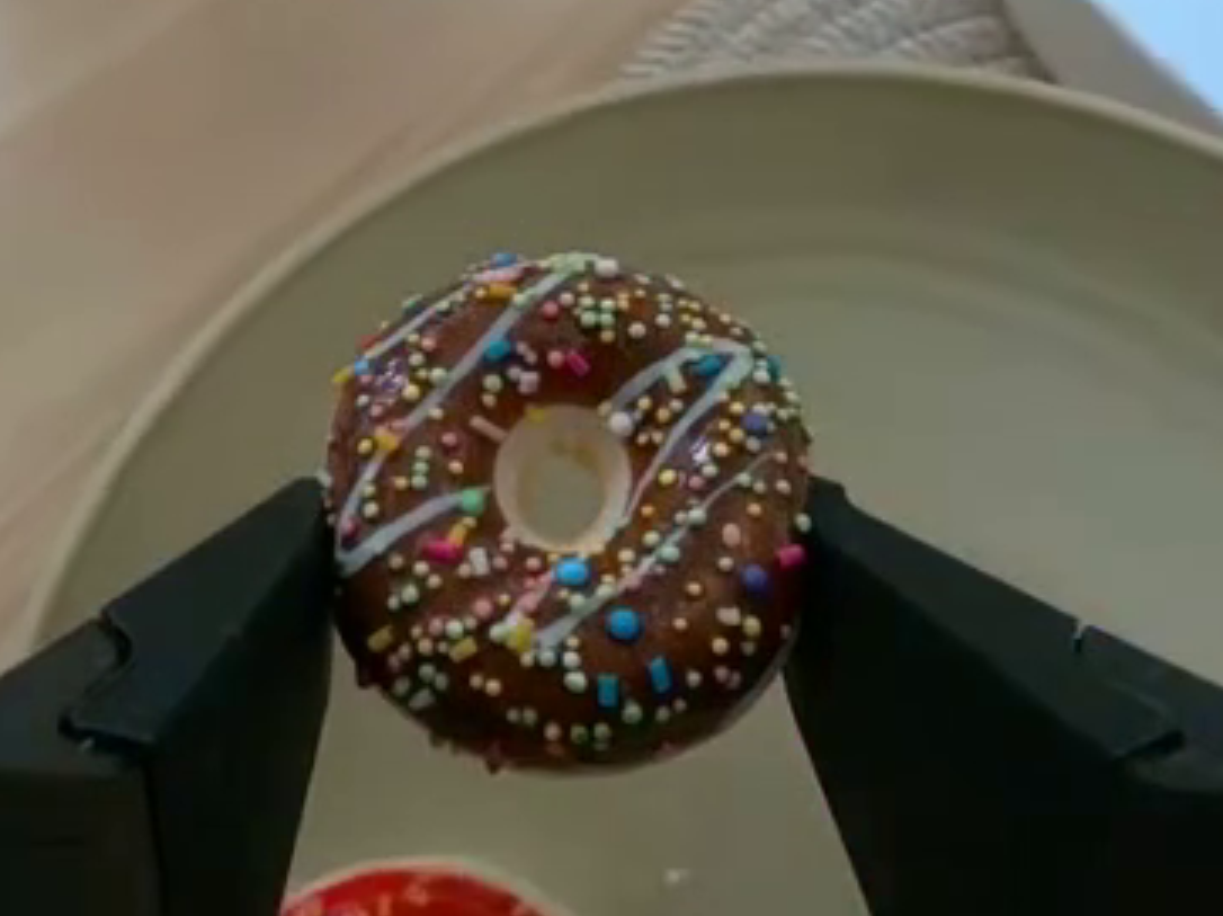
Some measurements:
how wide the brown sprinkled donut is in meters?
0.041 m

